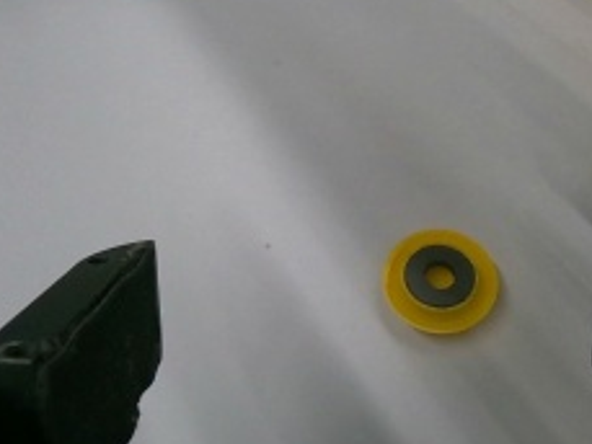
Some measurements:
the yellow disc at column 443, row 321 width estimate ... 1.1 in.
sensor-to-yellow disc at column 443, row 321 distance ... 5.6 in.
